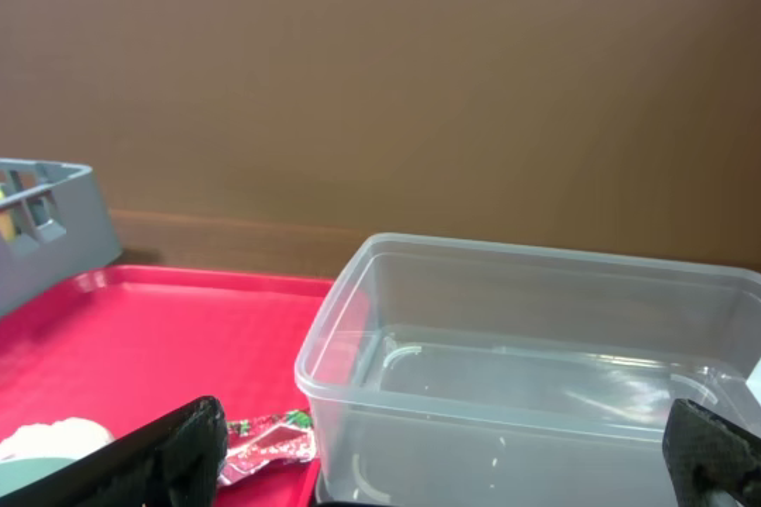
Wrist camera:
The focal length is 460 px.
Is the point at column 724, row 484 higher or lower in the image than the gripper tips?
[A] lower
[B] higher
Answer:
A
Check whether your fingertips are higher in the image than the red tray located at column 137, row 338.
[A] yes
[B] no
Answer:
B
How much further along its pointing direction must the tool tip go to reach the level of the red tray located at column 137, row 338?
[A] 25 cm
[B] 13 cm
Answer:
A
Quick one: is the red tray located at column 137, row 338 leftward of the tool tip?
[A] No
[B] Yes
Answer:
B
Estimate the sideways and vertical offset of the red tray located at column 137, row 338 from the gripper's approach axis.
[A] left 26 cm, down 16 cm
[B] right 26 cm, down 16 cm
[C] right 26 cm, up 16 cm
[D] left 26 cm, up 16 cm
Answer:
A
